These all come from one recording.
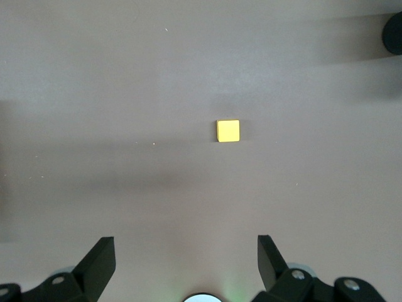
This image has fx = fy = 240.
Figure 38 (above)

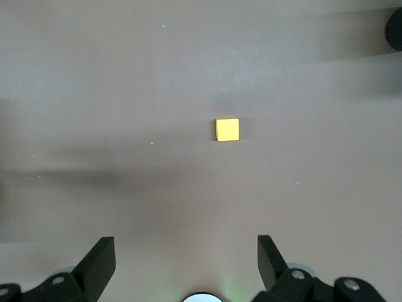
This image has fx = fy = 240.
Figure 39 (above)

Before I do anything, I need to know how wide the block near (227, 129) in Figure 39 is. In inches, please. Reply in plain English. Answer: Looks like 2.2 inches.
